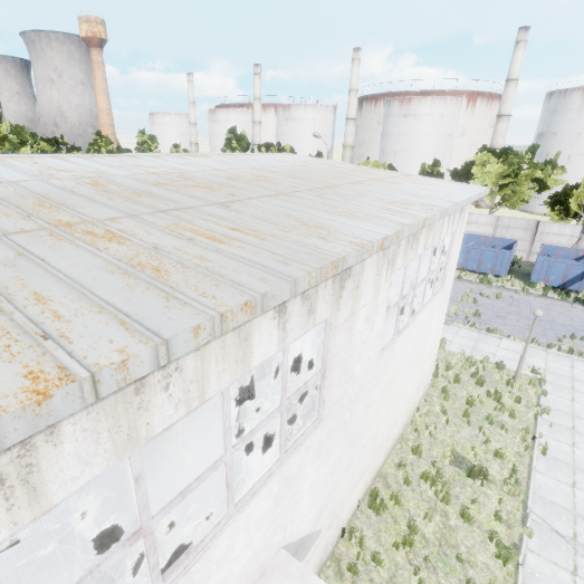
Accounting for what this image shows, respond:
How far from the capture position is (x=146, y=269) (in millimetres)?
3285

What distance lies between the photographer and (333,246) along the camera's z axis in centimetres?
460

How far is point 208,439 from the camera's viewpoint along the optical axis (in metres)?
11.9

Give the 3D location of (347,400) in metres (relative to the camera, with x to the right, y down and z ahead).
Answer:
(1.07, 2.11, 7.02)

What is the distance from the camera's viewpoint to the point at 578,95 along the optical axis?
50488 millimetres

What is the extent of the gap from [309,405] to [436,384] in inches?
227

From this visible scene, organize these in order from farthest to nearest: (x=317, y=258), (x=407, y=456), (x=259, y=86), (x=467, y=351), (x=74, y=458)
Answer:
(x=259, y=86)
(x=467, y=351)
(x=407, y=456)
(x=317, y=258)
(x=74, y=458)

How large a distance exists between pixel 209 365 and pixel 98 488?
9551 millimetres

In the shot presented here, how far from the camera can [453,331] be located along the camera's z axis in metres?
20.3

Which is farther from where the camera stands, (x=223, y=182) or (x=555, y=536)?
(x=555, y=536)

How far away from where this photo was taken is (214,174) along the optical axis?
8.66 m

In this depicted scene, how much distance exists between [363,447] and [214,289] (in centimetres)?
735

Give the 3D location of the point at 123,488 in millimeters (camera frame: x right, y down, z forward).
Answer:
(-4879, 5670, 10058)

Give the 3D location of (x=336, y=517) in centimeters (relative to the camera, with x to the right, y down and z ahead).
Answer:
(103, 531, 847)

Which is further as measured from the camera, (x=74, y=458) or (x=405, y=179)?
(x=405, y=179)

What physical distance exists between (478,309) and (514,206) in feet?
64.4

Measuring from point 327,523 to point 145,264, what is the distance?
24.3 ft

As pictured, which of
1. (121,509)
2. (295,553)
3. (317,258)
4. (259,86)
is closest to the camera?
(317,258)

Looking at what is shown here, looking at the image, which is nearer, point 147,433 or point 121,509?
point 147,433

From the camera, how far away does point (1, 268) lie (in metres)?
2.95

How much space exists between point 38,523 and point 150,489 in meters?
2.78

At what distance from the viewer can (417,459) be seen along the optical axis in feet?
38.7

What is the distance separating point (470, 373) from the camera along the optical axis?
16.5 m
